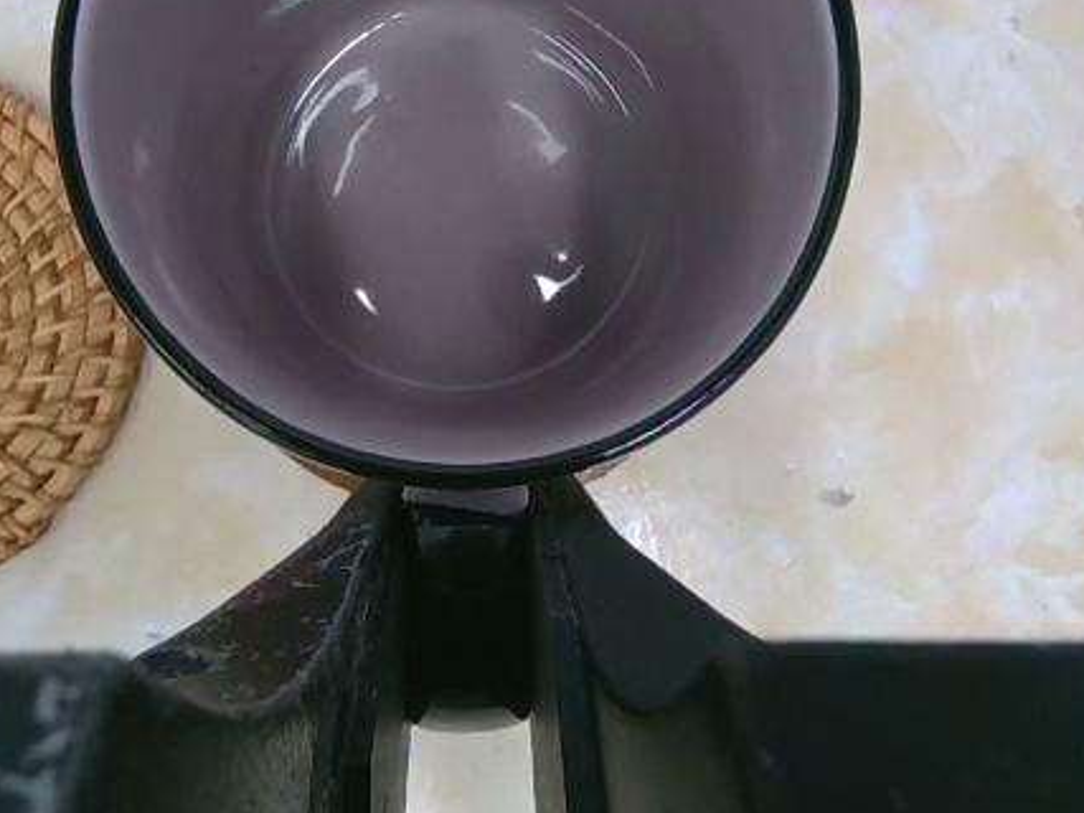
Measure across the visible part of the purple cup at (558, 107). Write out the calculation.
True span ~ 8.8 cm
Endpoints: (52, 107), (856, 107)
Span in the image = 856 - 52 = 804 px
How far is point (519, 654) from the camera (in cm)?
12.0
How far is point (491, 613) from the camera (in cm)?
11.9
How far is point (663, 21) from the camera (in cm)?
14.0
